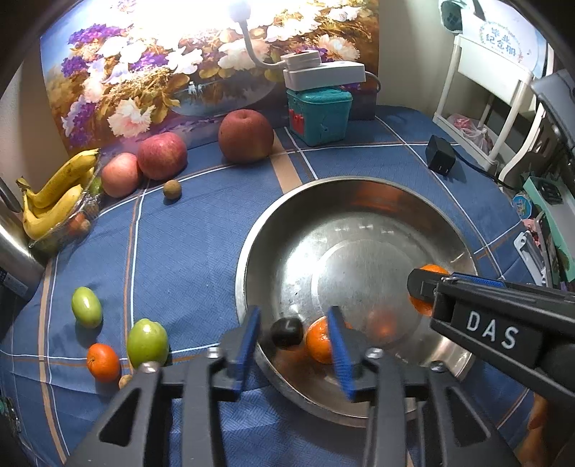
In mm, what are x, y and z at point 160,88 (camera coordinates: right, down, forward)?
(-196, -245, 217)

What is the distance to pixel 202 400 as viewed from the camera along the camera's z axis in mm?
54

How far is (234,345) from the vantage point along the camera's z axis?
3.49 inches

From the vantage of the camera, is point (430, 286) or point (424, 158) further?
point (424, 158)

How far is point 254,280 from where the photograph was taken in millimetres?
172

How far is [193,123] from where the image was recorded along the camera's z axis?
0.28 metres

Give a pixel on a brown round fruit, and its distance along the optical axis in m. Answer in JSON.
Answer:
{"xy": [245, 135], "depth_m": 0.238}

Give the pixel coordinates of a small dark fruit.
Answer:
(286, 332)

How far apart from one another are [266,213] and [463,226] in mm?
253

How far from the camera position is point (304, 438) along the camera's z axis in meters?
0.13

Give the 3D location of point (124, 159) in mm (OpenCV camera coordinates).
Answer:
(-246, -138, 234)

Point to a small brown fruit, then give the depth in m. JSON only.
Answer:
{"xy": [171, 189], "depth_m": 0.236}

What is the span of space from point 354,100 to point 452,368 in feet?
1.38

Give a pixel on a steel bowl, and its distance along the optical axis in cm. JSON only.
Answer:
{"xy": [252, 252], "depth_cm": 17.7}

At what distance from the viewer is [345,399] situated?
0.13 metres

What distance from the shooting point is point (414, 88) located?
0.38 m

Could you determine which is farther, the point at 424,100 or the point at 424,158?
the point at 424,100

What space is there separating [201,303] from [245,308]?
5.9cm

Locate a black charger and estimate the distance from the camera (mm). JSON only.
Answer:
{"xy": [440, 155], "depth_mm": 254}

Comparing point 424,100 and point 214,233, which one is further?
point 424,100

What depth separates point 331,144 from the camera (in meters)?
0.30

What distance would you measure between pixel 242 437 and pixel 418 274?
17.9 centimetres

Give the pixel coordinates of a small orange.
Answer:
[103, 362]
